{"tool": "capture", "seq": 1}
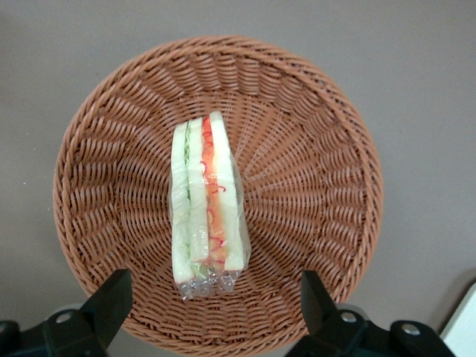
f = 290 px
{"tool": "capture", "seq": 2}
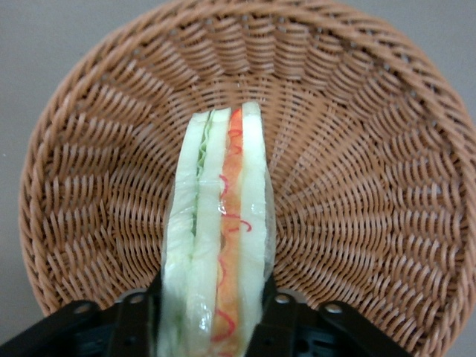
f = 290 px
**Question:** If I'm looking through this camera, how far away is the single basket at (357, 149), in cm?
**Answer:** 20.7

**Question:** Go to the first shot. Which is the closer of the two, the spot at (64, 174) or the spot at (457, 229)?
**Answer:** spot at (64, 174)

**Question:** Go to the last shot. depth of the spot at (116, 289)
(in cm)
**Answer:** 22.4

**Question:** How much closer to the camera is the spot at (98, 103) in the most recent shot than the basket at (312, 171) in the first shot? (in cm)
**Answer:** 11.5

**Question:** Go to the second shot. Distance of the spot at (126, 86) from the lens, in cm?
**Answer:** 18.1

